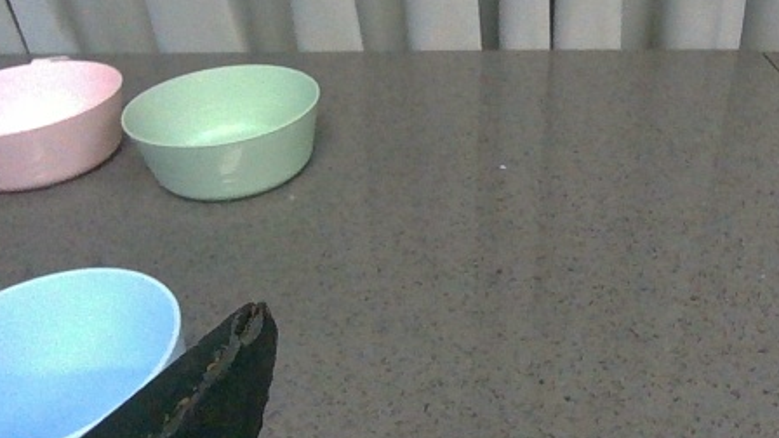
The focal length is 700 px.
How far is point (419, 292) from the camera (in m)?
0.339
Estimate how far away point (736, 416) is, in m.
0.271
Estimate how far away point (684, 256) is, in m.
0.363
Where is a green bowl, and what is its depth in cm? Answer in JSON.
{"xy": [202, 157], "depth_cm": 38.1}
